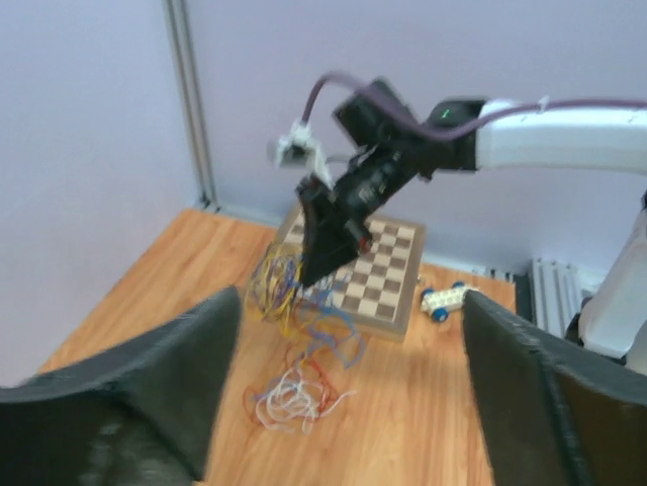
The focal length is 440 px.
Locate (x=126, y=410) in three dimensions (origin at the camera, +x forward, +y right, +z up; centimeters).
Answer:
(7.5, -3.3, -2.8)

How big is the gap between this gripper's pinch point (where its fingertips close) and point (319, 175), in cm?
34.6

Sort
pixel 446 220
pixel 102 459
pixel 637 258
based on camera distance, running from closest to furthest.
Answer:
pixel 102 459
pixel 637 258
pixel 446 220

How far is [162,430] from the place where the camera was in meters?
0.09

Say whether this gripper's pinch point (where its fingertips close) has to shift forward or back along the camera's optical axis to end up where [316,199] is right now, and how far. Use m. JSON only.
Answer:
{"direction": "forward", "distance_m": 0.326}

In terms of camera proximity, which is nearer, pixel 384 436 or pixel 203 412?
pixel 203 412

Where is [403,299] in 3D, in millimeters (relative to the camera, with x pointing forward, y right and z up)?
(762, 142, -99)

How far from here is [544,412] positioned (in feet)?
0.27

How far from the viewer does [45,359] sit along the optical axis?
68.2cm

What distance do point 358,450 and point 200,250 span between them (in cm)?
48.2

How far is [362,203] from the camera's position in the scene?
482mm

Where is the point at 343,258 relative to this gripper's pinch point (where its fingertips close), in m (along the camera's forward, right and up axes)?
(0.373, 0.015, 0.000)

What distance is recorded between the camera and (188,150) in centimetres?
93.2

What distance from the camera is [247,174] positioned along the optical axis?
0.97m

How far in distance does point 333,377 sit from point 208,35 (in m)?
0.63

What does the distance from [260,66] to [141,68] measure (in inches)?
7.81

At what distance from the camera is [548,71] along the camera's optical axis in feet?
2.16

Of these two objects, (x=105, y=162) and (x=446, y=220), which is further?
(x=446, y=220)

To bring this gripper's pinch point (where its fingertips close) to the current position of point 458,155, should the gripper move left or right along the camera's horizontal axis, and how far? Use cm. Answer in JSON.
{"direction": "right", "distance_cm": 12.7}

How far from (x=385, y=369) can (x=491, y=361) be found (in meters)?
0.60

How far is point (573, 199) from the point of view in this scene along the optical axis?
77.7 cm

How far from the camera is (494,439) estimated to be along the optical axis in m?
0.11

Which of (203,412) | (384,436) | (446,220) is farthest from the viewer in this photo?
(446,220)

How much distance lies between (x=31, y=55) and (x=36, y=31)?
28 millimetres

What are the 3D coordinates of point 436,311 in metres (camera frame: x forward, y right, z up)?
(0.749, 0.197, -0.119)

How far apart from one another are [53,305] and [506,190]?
786mm

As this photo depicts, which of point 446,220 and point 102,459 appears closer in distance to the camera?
point 102,459
